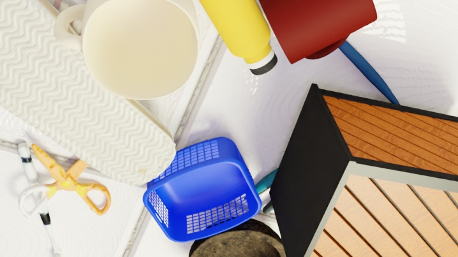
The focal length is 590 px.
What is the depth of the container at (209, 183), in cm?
64.3
